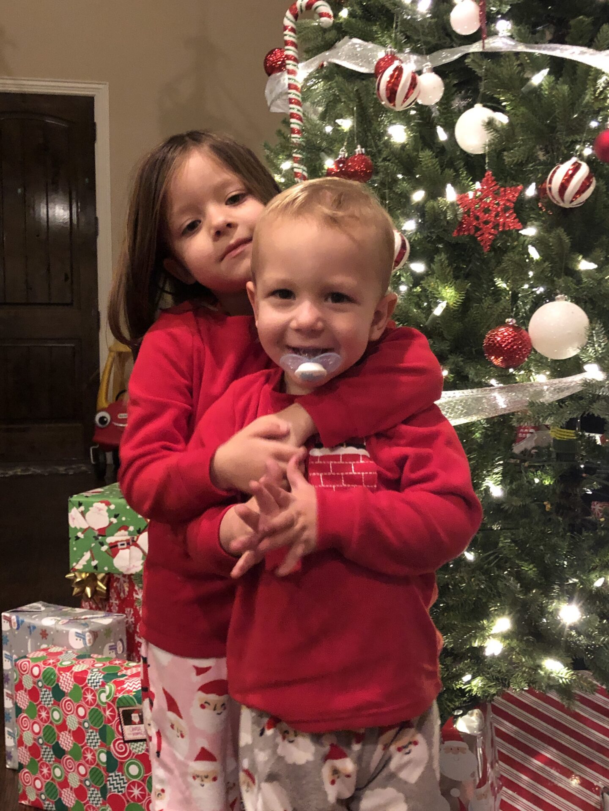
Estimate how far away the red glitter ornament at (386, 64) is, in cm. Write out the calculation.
Opposite edges: (374, 75), (396, 55)
Real size ≈ 5.4 cm
Size in the image = √((396 - 374)² + (75 - 55)²) = 30 px
Focal length ≈ 750 px
Distance from the camera = focal length × real size / size in the image = 750 × 5.4 / 30 = 135.0 cm
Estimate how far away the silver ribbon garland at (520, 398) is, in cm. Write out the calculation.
Opposite edges: (438, 400), (592, 379)
Real size ≈ 25.9 cm
Size in the image = √((592 - 438)² + (400 - 379)²) = 155 px
Distance from the camera = focal length × real size / size in the image = 750 × 25.9 / 155 = 125.3 cm
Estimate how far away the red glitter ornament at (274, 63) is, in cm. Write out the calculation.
Opposite edges: (274, 48), (274, 74)
Real size ≈ 6.6 cm
Size in the image = 74 - 48 = 26 px
Distance from the camera = focal length × real size / size in the image = 750 × 6.6 / 26 = 190.4 cm
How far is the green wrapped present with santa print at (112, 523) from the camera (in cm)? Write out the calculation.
Opposite edges: (112, 483), (112, 573)
Real size ≈ 21.1 cm
Size in the image = 573 - 483 = 90 px
Distance from the camera = focal length × real size / size in the image = 750 × 21.1 / 90 = 175.8 cm
